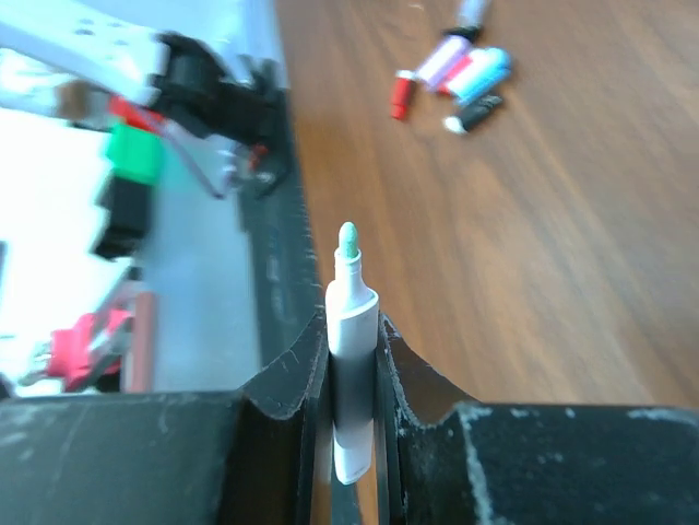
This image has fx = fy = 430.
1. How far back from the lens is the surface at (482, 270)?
Maybe 293mm.
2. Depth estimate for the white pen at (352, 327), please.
Maybe 100mm.
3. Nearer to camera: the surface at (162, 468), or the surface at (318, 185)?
Closer: the surface at (162, 468)
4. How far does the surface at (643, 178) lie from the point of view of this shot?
Roughly 229mm from the viewpoint.
